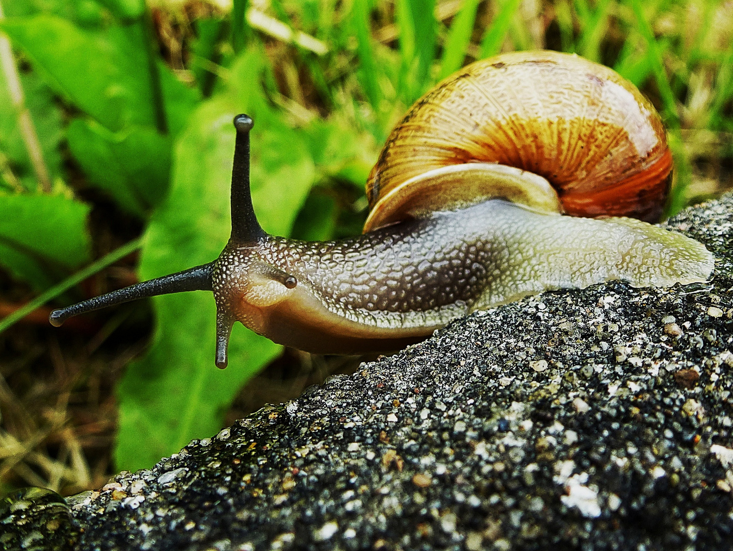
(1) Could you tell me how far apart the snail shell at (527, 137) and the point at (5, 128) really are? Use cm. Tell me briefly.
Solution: ~5.1 cm
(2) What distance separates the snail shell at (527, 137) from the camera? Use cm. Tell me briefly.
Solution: 6.8 cm from the camera.
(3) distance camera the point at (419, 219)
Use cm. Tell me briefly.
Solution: I'd say 7.3 cm.
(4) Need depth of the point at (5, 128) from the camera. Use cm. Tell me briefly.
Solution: About 9.1 cm from the camera.
